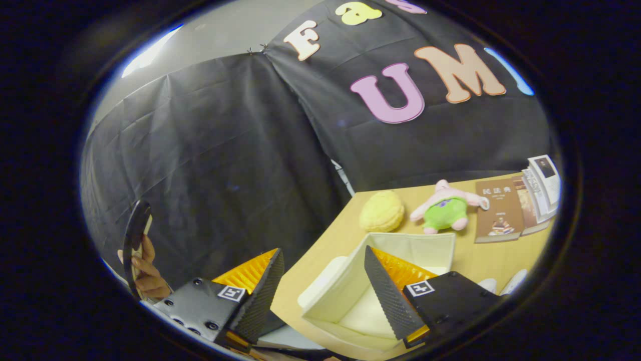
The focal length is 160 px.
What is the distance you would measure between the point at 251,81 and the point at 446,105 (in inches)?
38.89

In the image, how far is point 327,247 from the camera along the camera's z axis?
630 mm

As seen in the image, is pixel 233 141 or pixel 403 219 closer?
pixel 403 219

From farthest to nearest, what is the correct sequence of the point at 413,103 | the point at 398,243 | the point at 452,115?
the point at 413,103, the point at 452,115, the point at 398,243

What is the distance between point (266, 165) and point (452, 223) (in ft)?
2.479

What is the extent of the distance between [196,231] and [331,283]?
57.9cm

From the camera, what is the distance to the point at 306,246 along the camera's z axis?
2.566 ft

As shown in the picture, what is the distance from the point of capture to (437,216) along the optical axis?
36.5 cm

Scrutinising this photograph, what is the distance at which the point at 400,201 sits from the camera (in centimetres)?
52.4

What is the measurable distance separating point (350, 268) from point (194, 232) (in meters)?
0.610

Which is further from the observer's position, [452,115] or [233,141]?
[233,141]

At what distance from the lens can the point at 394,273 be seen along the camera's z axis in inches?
3.51

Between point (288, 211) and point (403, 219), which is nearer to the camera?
point (403, 219)

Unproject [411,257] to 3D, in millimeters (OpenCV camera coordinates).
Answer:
(205, 191, 313)

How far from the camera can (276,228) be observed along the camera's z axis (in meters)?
0.705

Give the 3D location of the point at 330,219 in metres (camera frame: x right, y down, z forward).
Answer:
(0.034, 0.210, 0.901)

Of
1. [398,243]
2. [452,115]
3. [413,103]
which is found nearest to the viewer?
[398,243]

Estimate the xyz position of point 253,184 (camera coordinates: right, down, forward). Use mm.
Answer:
(-310, -14, 674)

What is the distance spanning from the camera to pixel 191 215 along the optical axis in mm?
490

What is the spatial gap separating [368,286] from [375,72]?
904mm

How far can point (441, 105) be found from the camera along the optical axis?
0.463 metres

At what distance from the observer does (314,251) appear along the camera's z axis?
647 millimetres

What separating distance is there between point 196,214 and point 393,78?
41.45 inches
